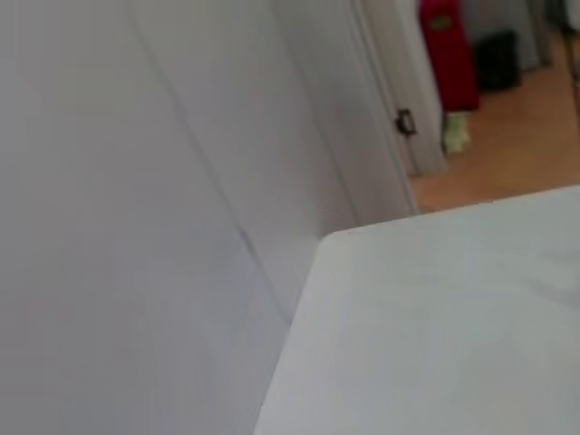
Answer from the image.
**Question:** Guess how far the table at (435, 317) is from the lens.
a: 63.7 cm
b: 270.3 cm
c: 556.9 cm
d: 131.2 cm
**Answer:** a

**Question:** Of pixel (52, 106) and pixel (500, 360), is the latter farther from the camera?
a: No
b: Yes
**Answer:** b

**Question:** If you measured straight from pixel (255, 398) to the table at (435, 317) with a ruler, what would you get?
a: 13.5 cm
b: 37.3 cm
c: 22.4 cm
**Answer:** c

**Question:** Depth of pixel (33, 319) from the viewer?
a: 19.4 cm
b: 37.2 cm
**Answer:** b

